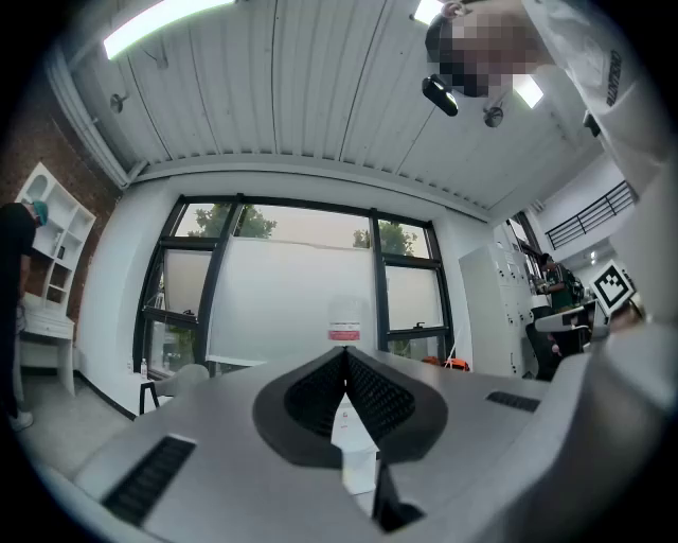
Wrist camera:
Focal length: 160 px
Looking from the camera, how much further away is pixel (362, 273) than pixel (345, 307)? 0.81 m
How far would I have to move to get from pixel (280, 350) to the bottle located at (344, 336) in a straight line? 0.81 m
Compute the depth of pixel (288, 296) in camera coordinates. 1.48 m
